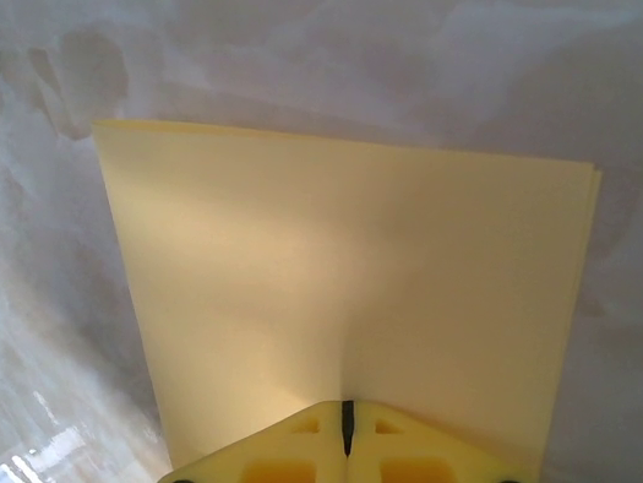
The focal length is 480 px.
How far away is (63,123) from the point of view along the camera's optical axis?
0.124m

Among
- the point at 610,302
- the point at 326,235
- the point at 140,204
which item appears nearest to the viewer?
the point at 610,302

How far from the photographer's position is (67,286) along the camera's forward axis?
0.151 m

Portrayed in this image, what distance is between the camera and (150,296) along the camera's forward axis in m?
0.120

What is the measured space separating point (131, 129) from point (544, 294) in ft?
0.285

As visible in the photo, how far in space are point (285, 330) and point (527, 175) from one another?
0.177ft

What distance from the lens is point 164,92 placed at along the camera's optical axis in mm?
97

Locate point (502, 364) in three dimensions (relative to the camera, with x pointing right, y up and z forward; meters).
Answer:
(0.027, -0.018, 0.070)

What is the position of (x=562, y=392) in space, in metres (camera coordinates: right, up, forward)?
(0.035, -0.022, 0.067)

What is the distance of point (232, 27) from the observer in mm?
82

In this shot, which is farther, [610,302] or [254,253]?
[254,253]

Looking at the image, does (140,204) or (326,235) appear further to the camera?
(140,204)

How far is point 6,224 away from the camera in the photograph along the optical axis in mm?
165

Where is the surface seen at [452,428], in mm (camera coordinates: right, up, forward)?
(22, -31, 79)

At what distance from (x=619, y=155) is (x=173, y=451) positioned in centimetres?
13.6

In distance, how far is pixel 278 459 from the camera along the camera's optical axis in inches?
2.77

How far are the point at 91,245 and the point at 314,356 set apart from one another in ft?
0.254

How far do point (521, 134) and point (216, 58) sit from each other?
55mm

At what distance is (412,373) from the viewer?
8.0 centimetres

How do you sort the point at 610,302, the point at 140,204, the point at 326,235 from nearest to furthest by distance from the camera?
the point at 610,302 → the point at 326,235 → the point at 140,204

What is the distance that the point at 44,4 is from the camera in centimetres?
11.3

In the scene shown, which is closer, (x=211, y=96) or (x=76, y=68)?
(x=211, y=96)

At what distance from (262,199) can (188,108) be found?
25 millimetres
